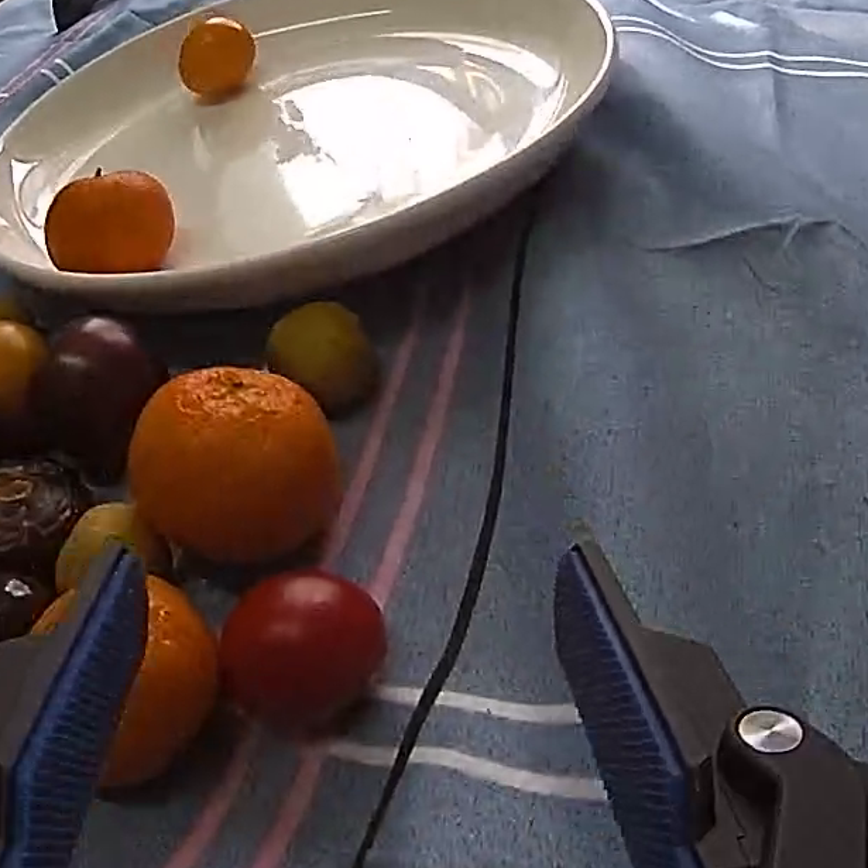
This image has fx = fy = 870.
**Question:** Would you say the large orange near column 234, row 462 is narrower than 2.2 centimetres?
**Answer:** No.

**Question:** To reach the white plate near column 491, row 59, does the large orange near column 234, row 462 need to go left or right, judging by the image?
**Answer:** Right.

**Question:** In terms of the image's left and right, which way does the small orange fruit near column 216, row 57 go to reach the white plate near column 491, row 59?
**Answer:** Right.

**Question:** Does the red tomato near column 301, row 642 measure over 2 centimetres across?
**Answer:** Yes.

**Question:** Which direction on screen, down or up, brings the large orange near column 234, row 462 to the white plate near column 491, row 59?
**Answer:** Up.

**Question:** The mandarin near column 109, row 218 stays put; if you carried the white plate near column 491, row 59 there, would you move it right or left across the image?
**Answer:** Left.

